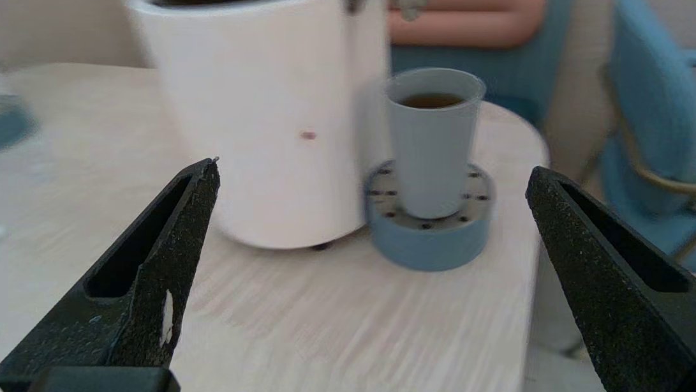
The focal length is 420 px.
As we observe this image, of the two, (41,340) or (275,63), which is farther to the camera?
(275,63)

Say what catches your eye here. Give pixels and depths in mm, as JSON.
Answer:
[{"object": "round drip tray", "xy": [432, 223], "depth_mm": 377}, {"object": "grey-blue cup", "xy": [434, 140], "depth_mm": 330}]

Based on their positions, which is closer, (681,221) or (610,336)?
(610,336)

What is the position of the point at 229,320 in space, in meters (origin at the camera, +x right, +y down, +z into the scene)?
(-0.107, 0.113, 0.372)

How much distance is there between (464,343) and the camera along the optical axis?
1.093 ft

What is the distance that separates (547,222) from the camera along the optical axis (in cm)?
12.3

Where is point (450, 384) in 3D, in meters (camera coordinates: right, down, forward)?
(0.075, 0.139, 0.307)

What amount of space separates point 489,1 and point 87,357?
3.809ft

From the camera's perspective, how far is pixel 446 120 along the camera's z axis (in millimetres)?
318

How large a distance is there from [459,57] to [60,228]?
1.036 metres

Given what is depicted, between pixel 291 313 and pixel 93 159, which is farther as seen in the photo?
pixel 93 159

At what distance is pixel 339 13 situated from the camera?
316 millimetres

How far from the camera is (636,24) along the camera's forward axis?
0.739 meters

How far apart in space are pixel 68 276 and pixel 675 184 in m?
0.916

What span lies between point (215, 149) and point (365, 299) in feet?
0.620

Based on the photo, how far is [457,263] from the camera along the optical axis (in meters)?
0.387

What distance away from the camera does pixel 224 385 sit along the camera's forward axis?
326 millimetres

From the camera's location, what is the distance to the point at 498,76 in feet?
3.870
